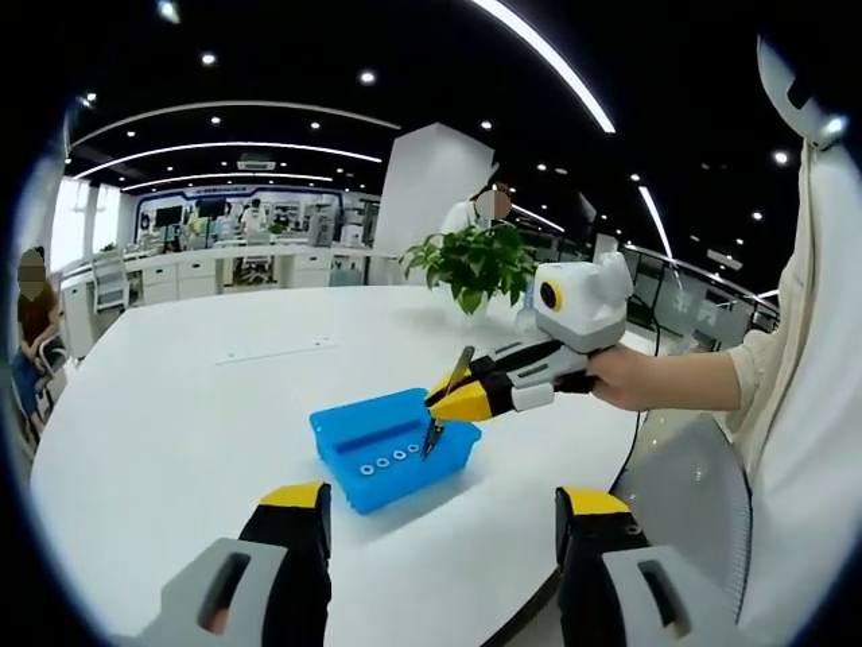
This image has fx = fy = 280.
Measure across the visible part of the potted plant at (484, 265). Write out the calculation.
Real span ~ 31.7 cm
Edges: (426, 281), (529, 254)
Apparent span = sqrt((529 - 426)**2 + (281 - 254)**2) = 106 px
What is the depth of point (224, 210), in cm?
331.9
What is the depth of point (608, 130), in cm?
157.0
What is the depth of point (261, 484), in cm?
23.2
